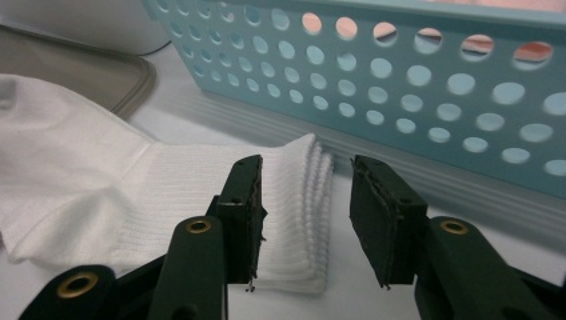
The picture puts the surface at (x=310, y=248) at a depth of 117 millimetres.
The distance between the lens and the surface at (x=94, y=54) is 271 millimetres.
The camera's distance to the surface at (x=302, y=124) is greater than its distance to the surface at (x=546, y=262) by 63 millimetres.
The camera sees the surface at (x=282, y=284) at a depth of 113 millimetres.
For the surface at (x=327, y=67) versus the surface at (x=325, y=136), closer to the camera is the surface at (x=327, y=67).
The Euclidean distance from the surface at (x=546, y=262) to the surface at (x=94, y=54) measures 352 millimetres.
